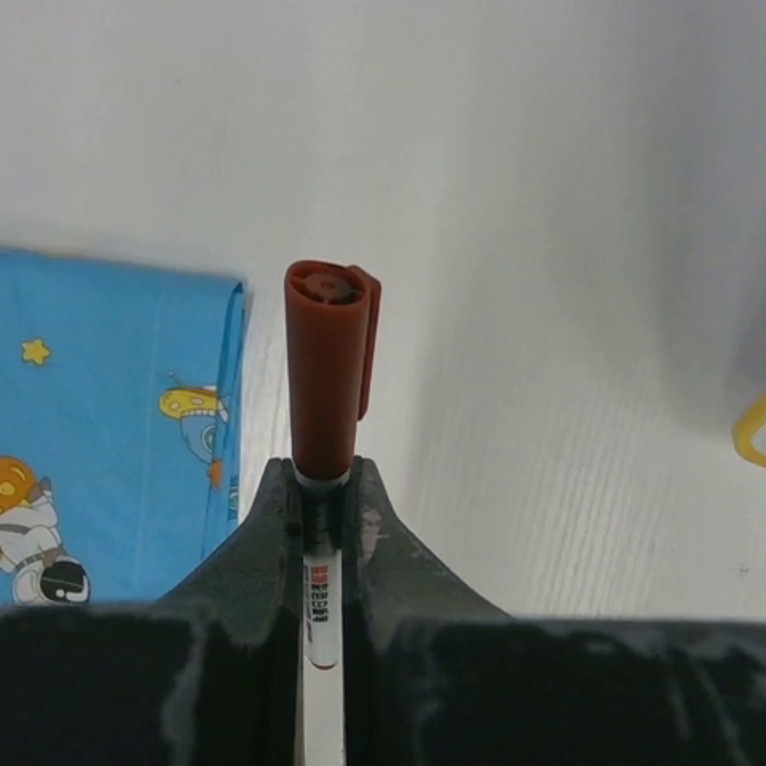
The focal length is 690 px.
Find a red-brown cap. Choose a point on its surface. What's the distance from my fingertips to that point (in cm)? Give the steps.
Where the fingertips would meet: at (327, 472), depth ≈ 14.9 cm
Red-brown cap: at (332, 294), depth ≈ 9.5 cm
Ahead = object depth − fingertip depth = 9.5 − 14.9 = -5.4 cm
Right of the fingertips ≈ 0.1 cm
Down from the fingertips ≈ -3.1 cm
Straight-line distance = √(ahead² + right² + down²) = √((-5.4)² + 0.1² + (-3.1)²) = 6.2 cm
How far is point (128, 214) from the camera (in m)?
0.308
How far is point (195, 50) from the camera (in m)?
0.298
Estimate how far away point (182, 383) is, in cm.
30.3
